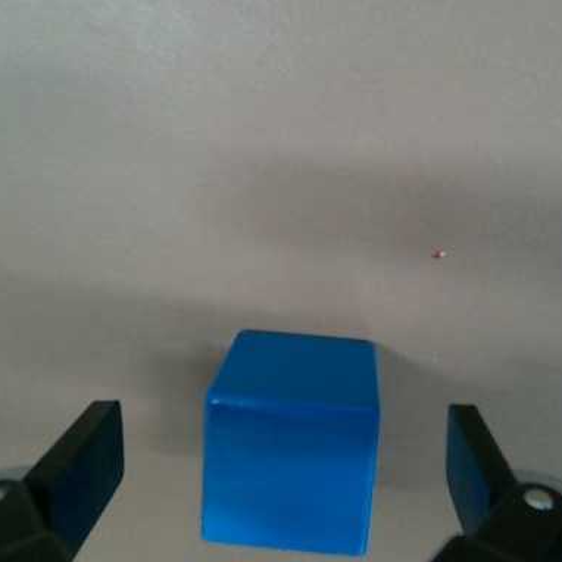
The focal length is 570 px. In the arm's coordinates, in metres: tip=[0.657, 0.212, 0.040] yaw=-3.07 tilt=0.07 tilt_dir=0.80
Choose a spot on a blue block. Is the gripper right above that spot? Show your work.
Blue block: pixel (292, 453)
Where the gripper would land: (291, 419)
Error right in the picture ≈ 0.000 m
Error up in the picture ≈ -0.008 m
Picture right, in the arm's axes = (cos(yaw), sin(yaw)) = (cos(-3.07), sin(-3.07)) = (-0.997, -0.072)
Picture up, in the arm's axes = (-sin(yaw), cos(yaw)) = (0.072, -0.997)
Move = error right × picture right + error up × picture up = 0.000 × (-0.997, -0.072) + (-0.008) × (0.072, -0.997) = (-0.001, 0.008) m
New position = tip + move = (0.657, 0.212) + (-0.001, 0.008) = (0.656, 0.220) m
Distance to move = √((-0.001)² + 0.008²) = 0.008 m
Lined up (within 0.02 m)? 0.008 < 0.02, so yes
